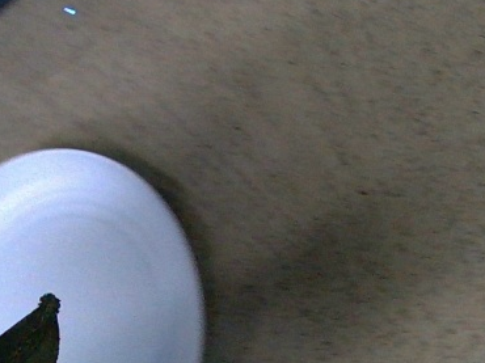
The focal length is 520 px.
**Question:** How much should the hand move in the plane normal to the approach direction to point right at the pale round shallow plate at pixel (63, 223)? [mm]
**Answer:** left 113 millimetres, down 109 millimetres

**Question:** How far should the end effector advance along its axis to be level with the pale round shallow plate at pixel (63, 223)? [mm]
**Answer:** 208 millimetres

